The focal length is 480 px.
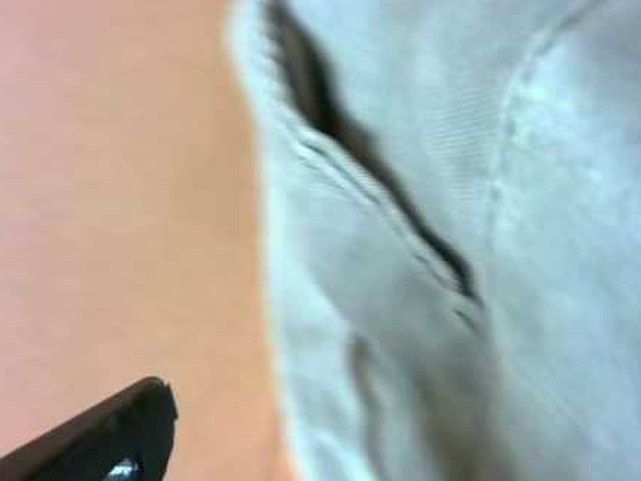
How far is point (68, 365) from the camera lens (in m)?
0.354

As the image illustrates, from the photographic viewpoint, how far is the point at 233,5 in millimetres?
328

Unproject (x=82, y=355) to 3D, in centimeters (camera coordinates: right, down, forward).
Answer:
(-16.6, 8.1, 35.8)

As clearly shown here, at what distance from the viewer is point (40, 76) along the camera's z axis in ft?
0.933

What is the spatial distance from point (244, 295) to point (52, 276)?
0.474 ft

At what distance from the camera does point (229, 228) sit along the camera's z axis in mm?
390

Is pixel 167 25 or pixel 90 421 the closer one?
pixel 90 421

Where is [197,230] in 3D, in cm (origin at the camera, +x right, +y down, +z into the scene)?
(-9.2, -0.7, 37.4)

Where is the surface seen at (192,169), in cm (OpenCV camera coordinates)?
(-9.0, -5.2, 35.5)

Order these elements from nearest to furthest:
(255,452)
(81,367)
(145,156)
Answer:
(145,156) → (81,367) → (255,452)

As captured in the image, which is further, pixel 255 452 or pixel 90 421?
pixel 255 452

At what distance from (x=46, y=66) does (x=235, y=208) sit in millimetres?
153

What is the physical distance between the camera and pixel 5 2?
264mm

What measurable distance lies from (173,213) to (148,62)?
104 millimetres

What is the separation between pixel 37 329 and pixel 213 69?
0.208 metres

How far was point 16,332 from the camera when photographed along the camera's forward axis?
0.327 m

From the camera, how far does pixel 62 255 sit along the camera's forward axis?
1.070 feet

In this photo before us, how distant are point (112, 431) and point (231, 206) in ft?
1.022

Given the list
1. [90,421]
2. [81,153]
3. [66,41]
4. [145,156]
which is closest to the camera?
[90,421]

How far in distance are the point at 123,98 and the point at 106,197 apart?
0.212 feet

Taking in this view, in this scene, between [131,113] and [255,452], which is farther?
[255,452]

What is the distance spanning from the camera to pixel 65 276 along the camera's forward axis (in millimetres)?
332

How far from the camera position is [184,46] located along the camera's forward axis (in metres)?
0.320
